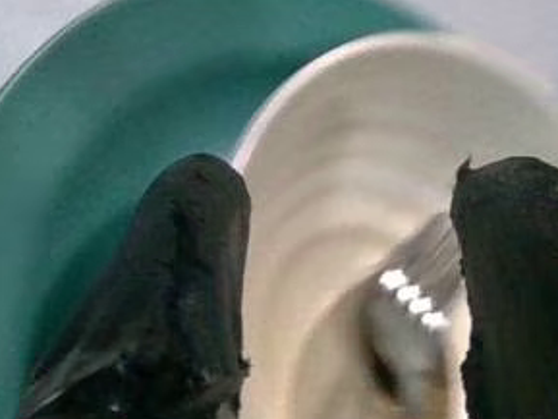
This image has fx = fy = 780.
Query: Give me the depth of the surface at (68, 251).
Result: 205mm.
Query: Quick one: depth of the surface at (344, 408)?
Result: 228mm.
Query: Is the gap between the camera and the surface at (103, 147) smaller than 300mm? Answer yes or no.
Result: Yes.
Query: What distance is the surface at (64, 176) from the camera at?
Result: 201mm.
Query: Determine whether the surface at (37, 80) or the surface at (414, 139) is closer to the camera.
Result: The surface at (37, 80).
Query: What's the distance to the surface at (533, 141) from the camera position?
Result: 225mm.
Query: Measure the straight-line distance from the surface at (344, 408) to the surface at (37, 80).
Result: 123mm.
